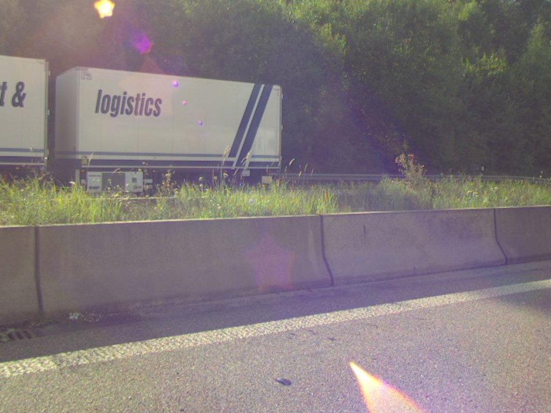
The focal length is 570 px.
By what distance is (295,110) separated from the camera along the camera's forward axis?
2118 cm

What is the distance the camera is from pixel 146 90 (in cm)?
1768

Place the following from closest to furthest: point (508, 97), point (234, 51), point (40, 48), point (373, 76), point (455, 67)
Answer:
point (40, 48) < point (234, 51) < point (373, 76) < point (455, 67) < point (508, 97)

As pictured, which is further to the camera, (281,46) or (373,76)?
(373,76)

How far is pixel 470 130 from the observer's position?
44.7m

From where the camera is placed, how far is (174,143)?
18390 millimetres

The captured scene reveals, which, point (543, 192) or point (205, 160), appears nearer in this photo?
point (543, 192)

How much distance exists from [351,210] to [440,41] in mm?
33815

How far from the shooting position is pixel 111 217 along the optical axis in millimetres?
6178

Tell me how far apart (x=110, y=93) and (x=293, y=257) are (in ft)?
42.8

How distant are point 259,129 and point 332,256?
1328 cm

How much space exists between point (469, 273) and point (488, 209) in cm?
185

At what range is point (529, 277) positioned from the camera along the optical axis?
7.77 meters

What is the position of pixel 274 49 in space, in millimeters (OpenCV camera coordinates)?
(-127, -8354, 31479)

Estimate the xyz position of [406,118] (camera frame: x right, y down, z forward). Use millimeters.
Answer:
(8684, -5749, 39052)

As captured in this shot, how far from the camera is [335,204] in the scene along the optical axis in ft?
28.5

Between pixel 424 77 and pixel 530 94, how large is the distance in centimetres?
1654

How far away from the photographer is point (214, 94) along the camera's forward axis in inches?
752

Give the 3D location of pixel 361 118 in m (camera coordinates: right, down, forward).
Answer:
(5.48, -5.48, 37.41)

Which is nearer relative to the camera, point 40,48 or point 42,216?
point 42,216

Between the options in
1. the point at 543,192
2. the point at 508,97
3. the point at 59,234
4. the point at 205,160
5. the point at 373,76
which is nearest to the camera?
the point at 59,234

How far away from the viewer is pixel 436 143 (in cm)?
4166

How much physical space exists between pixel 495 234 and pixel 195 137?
11.5 meters
